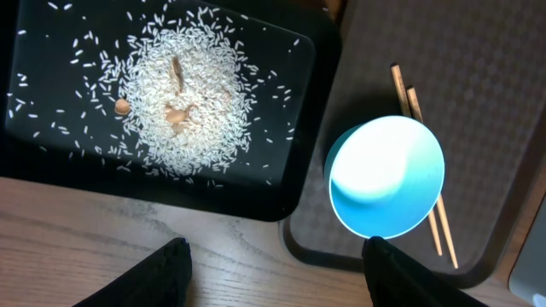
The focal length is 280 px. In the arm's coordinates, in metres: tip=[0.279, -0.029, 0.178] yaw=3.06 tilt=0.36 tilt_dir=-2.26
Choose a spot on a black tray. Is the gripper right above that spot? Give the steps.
Black tray: at (247, 199)
Spot straight below the gripper: (234, 157)
Error right in the image ~ 0.014 m
Error up in the image ~ -0.043 m
Image right, in the arm's axes = (cos(yaw), sin(yaw)) = (cos(3.06), sin(3.06)) = (-0.997, 0.082)
Image up, in the arm's axes = (-sin(yaw), cos(yaw)) = (-0.082, -0.997)
Move = error right * image right + error up * image up = 0.014 * (-0.997, 0.082) + (-0.043) * (-0.082, -0.997) = (-0.010, 0.044) m
Target = tip + move = (0.279, -0.029) + (-0.010, 0.044) = (0.269, 0.015) m
Distance to move = sqrt((-0.010)**2 + 0.044**2) = 0.045 m
Lined up (within 0.02 m)? 0.045 >= 0.02, so no
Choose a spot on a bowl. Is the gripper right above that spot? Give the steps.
Bowl: at (384, 165)
Spot straight below the gripper: (234, 157)
Error right in the image ~ 0.163 m
Error up in the image ~ -0.012 m
Image right, in the arm's axes = (cos(yaw), sin(yaw)) = (cos(3.06), sin(3.06)) = (-0.997, 0.082)
Image up, in the arm's axes = (-sin(yaw), cos(yaw)) = (-0.082, -0.997)
Move = error right * image right + error up * image up = 0.163 * (-0.997, 0.082) + (-0.012) * (-0.082, -0.997) = (-0.162, 0.025) m
Target = tip + move = (0.279, -0.029) + (-0.162, 0.025) = (0.117, -0.004) m
Distance to move = sqrt((-0.162)**2 + 0.025**2) = 0.164 m
Lined up (within 0.02 m)? 0.164 >= 0.02, so no
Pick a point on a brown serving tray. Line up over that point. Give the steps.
Brown serving tray: at (465, 46)
Spot straight below the gripper: (234, 157)
Error right in the image ~ 0.253 m
Error up in the image ~ 0.120 m
Image right, in the arm's axes = (cos(yaw), sin(yaw)) = (cos(3.06), sin(3.06)) = (-0.997, 0.082)
Image up, in the arm's axes = (-sin(yaw), cos(yaw)) = (-0.082, -0.997)
Move = error right * image right + error up * image up = 0.253 * (-0.997, 0.082) + 0.120 * (-0.082, -0.997) = (-0.262, -0.099) m
Target = tip + move = (0.279, -0.029) + (-0.262, -0.099) = (0.017, -0.128) m
Distance to move = sqrt((-0.262)**2 + (-0.099)**2) = 0.280 m
Lined up already (within 0.02 m)? 0.280 >= 0.02, so no
